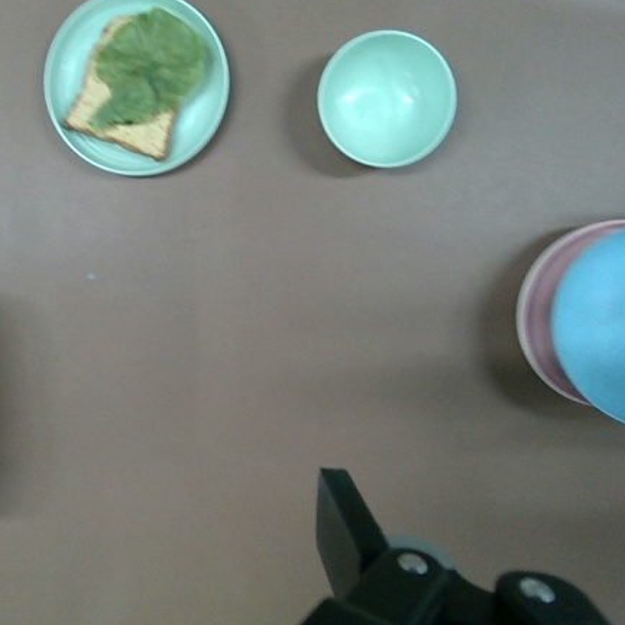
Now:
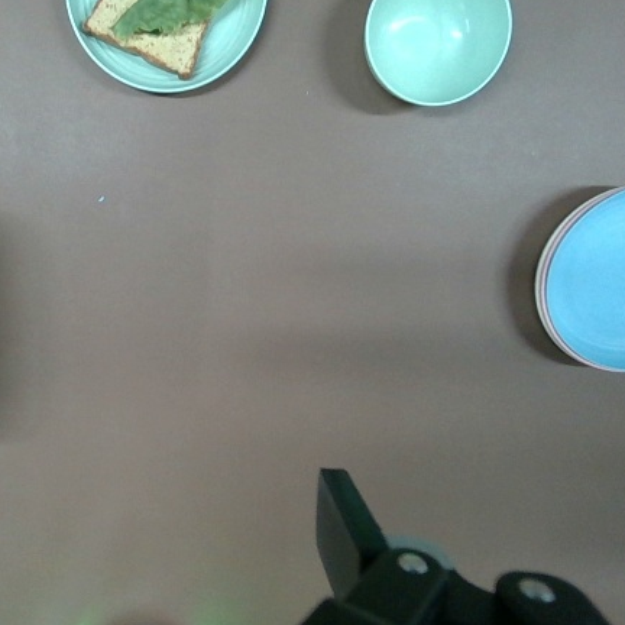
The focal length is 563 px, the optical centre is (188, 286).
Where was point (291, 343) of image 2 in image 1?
[283, 402]
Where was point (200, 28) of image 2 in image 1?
[169, 115]
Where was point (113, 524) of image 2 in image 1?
[122, 597]
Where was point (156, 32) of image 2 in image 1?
[129, 122]
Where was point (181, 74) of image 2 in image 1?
[156, 157]
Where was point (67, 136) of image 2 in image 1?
[56, 221]
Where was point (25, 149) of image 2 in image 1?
[18, 236]
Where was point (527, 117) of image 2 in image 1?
[486, 169]
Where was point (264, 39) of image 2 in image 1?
[230, 120]
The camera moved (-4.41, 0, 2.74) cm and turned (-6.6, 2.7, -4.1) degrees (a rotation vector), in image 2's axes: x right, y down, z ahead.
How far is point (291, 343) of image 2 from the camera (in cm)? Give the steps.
Match in image 1: (283, 402)
Lens distortion: small
With the camera's turn undone = (283, 402) rotated by (6.6, -2.7, 4.1) degrees = (248, 341)
Shift in x = 248 - 291 = -43 px
Pixels from centre = 248 - 188 = 60 px
Depth = (focal length * move right - pixels from centre * move ahead) / shift = (563 * (-4.41) - 60 * 2.74) / (-43) = (-2482.83 - 164.4) / (-43) = -2647.23 / (-43) = 61.6 cm
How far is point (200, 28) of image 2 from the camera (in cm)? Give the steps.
Match in image 1: (169, 115)
Lens distortion: small
With the camera's turn undone = (169, 115) rotated by (6.6, -2.7, 4.1) degrees = (156, 39)
Shift in x = 156 - 200 = -44 px
Pixels from centre = 156 - 188 = -32 px
Depth = (focal length * move right - pixels from centre * move ahead) / shift = (563 * (-4.41) - (-32) * 2.74) / (-44) = (-2482.83 - (-87.68)) / (-44) = -2395.15 / (-44) = 54.4 cm
